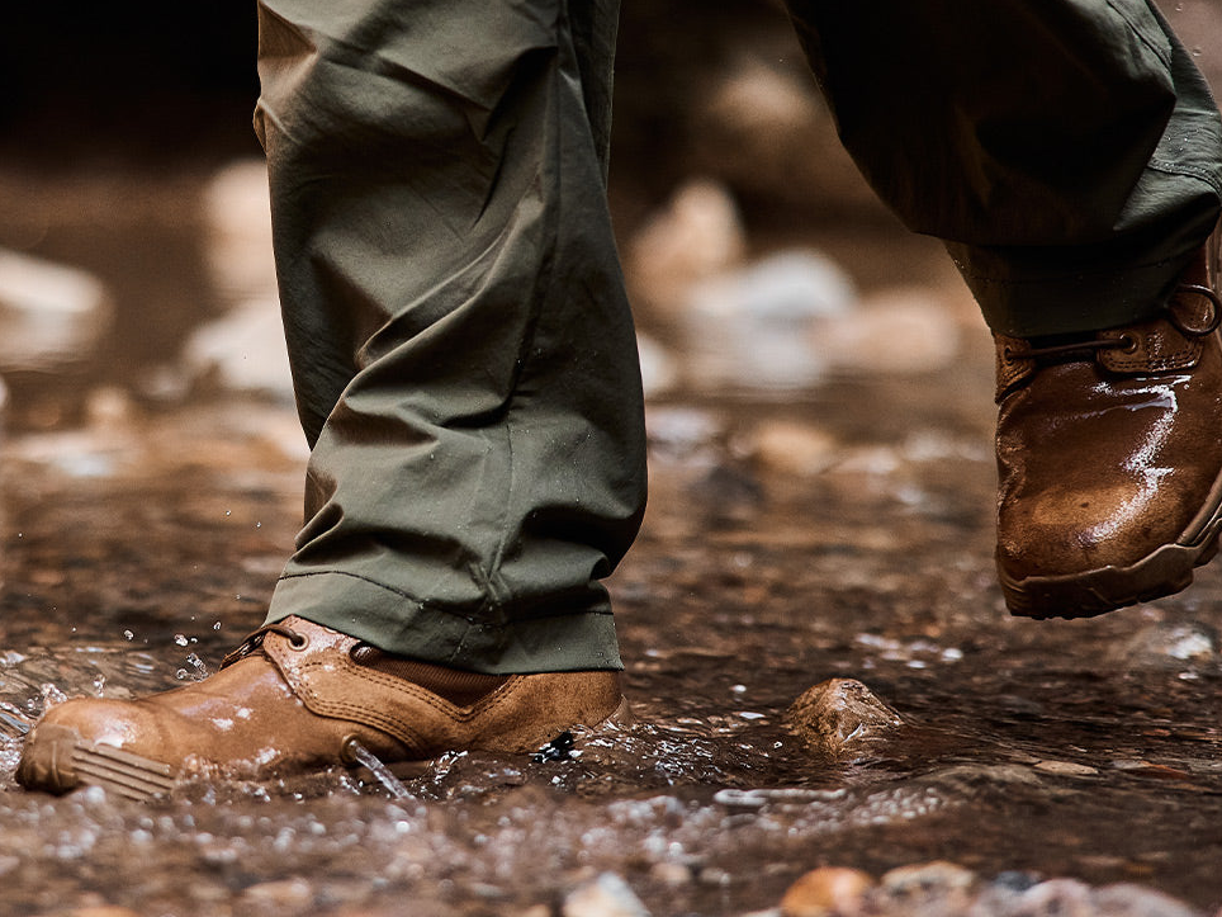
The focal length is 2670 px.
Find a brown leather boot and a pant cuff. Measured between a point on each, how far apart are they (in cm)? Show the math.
Brown leather boot: pixel (306, 718), depth ≈ 127.4 cm
Pant cuff: pixel (446, 628), depth ≈ 129.8 cm
Difference in the image plane ≈ 7.8 cm
Depth difference = 129.8 − 127.4 = 2.4 cm
Distance = √(difference in the image plane² + depth difference²) = √(7.8² + 2.4²) = 8.2 cm
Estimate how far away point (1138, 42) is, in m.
1.342
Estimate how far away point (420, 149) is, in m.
1.302
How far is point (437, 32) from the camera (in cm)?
128.8
